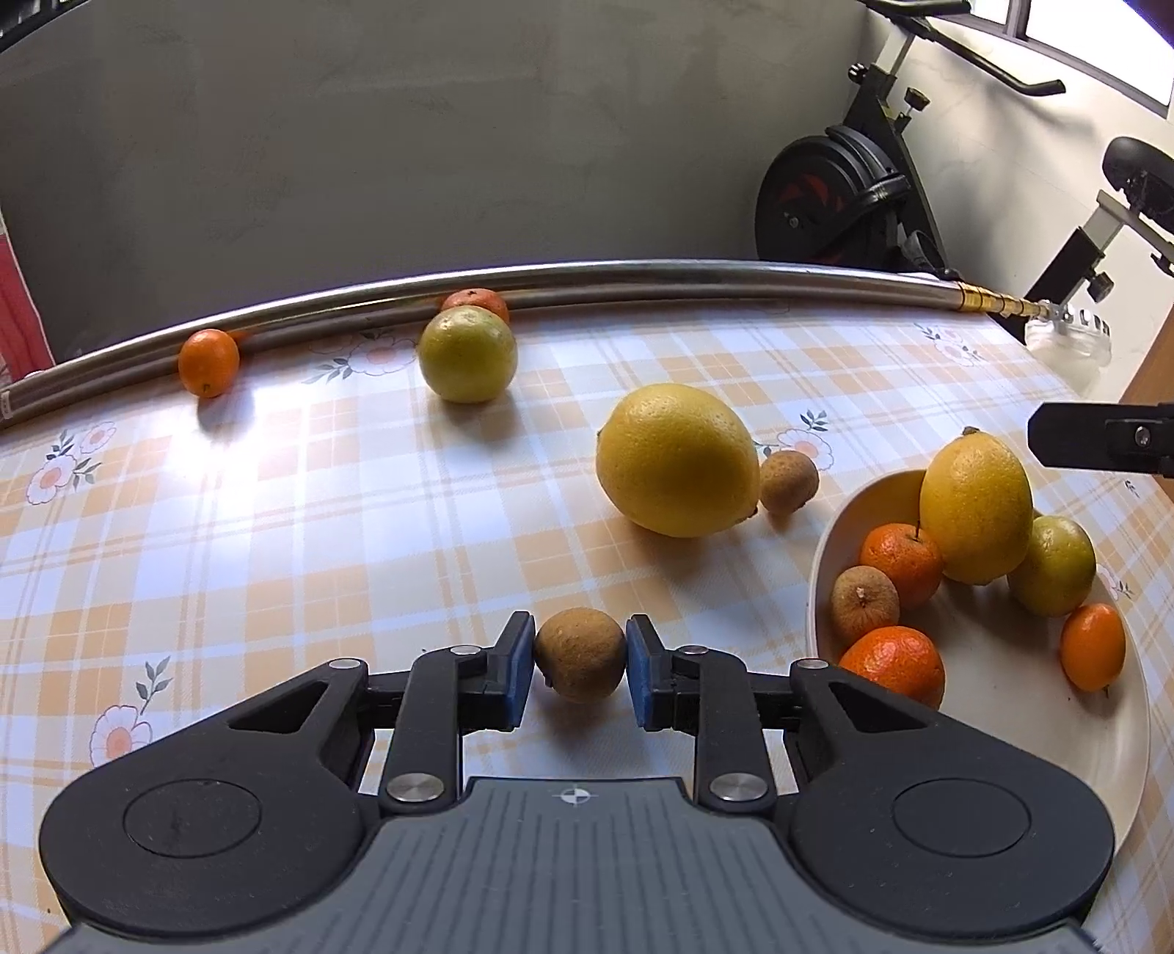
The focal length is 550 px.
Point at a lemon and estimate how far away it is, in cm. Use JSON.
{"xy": [674, 455], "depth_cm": 17.9}
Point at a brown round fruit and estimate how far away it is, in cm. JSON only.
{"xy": [580, 647], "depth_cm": 13.7}
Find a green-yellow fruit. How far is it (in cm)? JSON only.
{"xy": [976, 492], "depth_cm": 17.3}
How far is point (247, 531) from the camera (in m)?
0.196
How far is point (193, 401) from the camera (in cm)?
24.7
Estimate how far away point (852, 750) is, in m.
0.063
